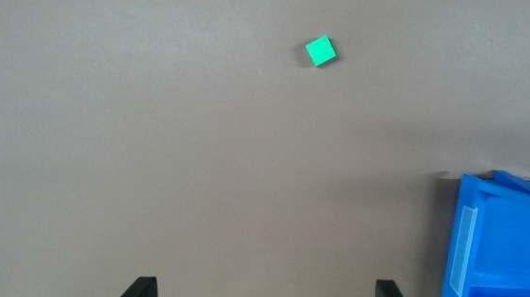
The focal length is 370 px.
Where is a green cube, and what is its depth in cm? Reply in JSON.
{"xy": [321, 52], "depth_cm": 55.7}
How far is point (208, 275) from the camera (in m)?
0.678
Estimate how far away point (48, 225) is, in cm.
67.3
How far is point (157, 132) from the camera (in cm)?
61.8
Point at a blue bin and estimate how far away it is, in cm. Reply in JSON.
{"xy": [519, 279], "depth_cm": 64.5}
